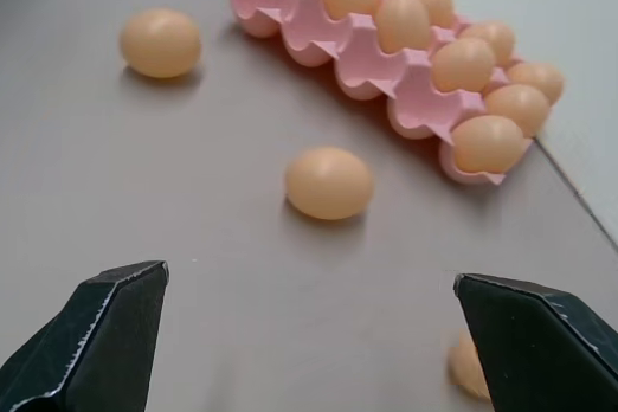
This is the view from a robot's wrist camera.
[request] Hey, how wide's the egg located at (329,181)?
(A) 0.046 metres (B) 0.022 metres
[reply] A
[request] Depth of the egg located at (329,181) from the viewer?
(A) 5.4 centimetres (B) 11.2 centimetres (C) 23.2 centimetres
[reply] C
